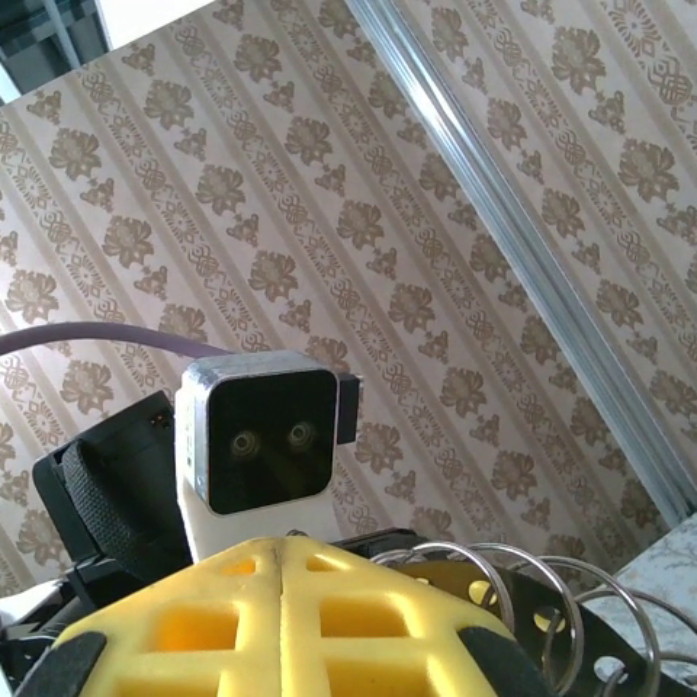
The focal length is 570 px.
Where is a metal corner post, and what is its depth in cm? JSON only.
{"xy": [625, 407], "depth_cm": 77.8}
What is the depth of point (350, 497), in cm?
75.6
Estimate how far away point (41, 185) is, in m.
0.74
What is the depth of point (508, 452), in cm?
78.4
